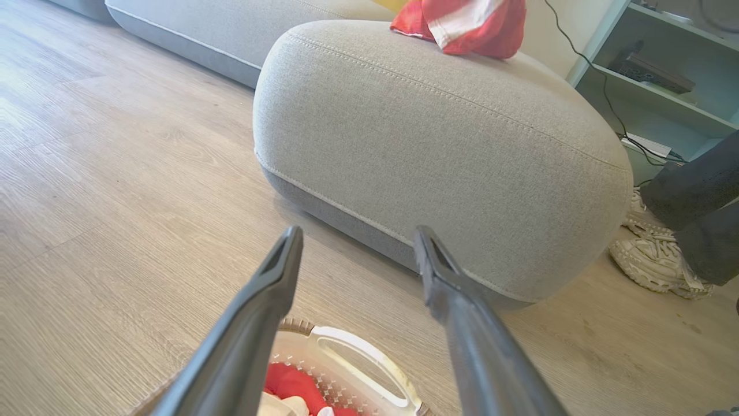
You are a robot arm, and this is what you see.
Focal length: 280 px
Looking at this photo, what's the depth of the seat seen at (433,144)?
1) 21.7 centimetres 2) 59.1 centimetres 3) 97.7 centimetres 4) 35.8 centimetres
4
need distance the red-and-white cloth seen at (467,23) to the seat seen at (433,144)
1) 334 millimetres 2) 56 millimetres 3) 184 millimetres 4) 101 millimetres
3
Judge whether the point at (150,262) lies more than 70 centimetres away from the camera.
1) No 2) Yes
1
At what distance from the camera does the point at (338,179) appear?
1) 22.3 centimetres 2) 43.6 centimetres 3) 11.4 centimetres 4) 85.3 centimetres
2
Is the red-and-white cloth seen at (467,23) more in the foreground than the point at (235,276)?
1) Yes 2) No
1
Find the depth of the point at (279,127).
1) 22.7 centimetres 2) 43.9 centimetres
2
